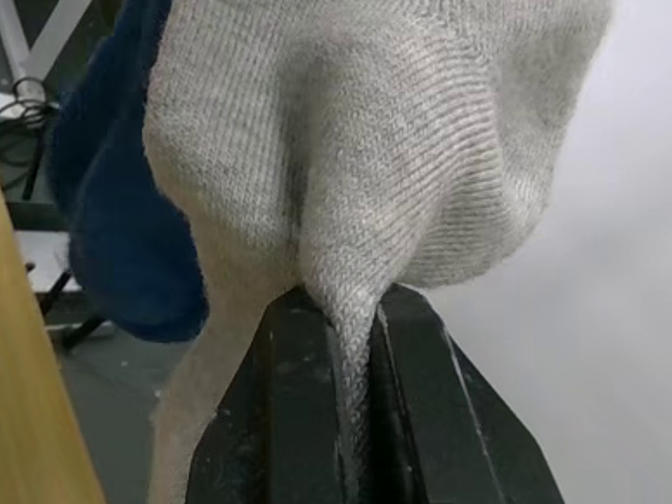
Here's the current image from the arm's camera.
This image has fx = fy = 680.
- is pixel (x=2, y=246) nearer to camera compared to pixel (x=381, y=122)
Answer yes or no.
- No
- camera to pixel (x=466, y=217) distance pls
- 10.4 centimeters
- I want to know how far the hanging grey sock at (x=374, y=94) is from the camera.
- 8.9 centimeters
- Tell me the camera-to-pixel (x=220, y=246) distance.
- 9.7 centimeters
